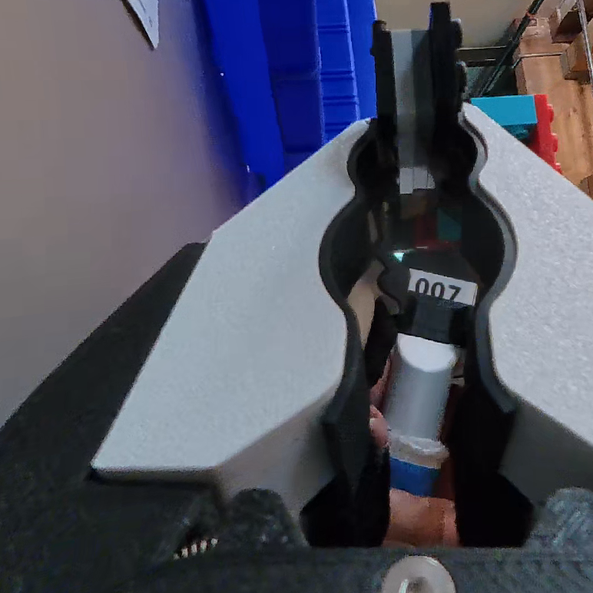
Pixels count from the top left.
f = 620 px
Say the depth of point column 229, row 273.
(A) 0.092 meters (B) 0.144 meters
A
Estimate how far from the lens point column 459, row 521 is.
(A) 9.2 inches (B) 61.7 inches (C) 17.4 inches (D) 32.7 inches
A
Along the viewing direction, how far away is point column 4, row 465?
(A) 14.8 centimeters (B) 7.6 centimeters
B
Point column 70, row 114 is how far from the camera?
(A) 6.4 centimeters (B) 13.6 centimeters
B
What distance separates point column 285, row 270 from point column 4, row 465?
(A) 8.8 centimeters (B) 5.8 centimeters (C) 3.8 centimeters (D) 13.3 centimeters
C
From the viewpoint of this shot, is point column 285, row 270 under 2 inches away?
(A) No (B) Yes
A
